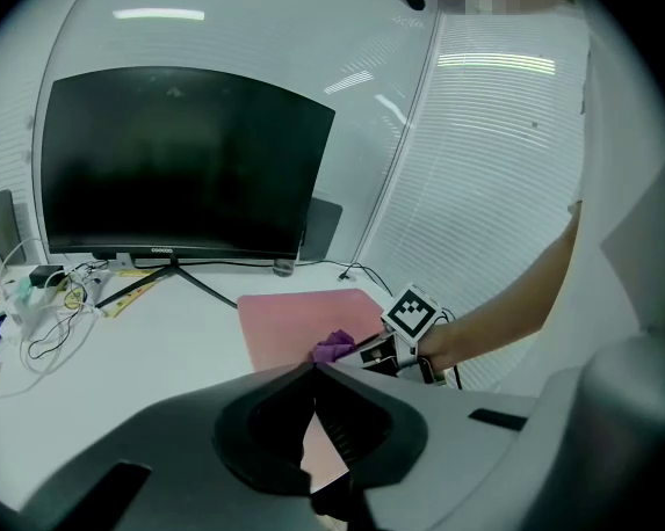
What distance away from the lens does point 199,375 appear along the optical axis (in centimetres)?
19.8

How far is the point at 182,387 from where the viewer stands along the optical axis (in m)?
0.168

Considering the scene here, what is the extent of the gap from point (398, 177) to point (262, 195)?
2.196 feet

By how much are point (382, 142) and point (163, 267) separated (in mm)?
892

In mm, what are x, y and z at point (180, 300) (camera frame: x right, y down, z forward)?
(-337, 75, 302)

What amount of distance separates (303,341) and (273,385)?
11.86 inches

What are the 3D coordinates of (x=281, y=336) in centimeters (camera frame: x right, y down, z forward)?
(-10.4, 14.8, 33.4)

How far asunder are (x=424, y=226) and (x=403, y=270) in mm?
204

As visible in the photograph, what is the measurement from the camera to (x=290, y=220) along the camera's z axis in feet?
1.292

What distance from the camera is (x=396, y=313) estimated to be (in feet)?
0.805

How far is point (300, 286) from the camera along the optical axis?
537 millimetres

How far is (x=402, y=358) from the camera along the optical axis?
227mm

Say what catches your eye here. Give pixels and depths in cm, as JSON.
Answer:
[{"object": "dark monitor", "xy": [178, 166], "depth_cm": 22.3}]

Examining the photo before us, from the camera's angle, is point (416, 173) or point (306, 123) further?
point (416, 173)

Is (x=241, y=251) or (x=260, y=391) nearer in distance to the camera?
(x=260, y=391)

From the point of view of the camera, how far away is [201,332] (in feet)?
0.871

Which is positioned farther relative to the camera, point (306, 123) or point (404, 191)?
point (404, 191)

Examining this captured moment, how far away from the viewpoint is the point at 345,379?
7.8cm
